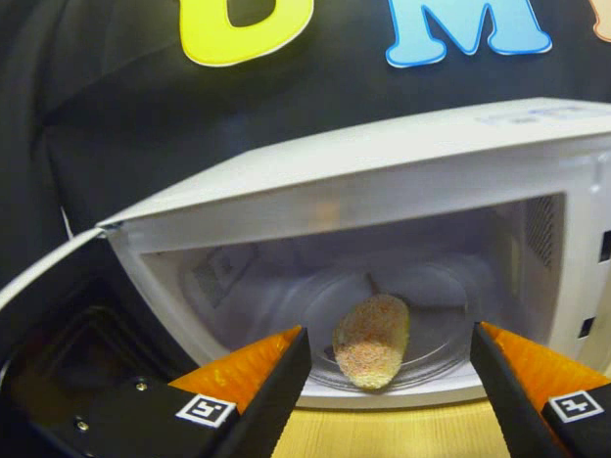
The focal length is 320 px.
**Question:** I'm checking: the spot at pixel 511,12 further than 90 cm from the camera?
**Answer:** nope

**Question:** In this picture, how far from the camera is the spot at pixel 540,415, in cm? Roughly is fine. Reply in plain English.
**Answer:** The spot at pixel 540,415 sits 6 cm from the camera.

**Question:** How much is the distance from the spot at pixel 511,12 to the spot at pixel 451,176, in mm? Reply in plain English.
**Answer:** The vector from the spot at pixel 511,12 to the spot at pixel 451,176 has a length of 585 mm.

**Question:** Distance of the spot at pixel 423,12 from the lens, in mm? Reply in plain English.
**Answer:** The spot at pixel 423,12 is at a depth of 411 mm.

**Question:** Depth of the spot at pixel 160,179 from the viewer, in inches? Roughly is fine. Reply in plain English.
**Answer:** In camera coordinates, the spot at pixel 160,179 has a depth of 25 in.

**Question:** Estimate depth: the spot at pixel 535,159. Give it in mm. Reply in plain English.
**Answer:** From the viewpoint of this photo, the spot at pixel 535,159 is 102 mm away.

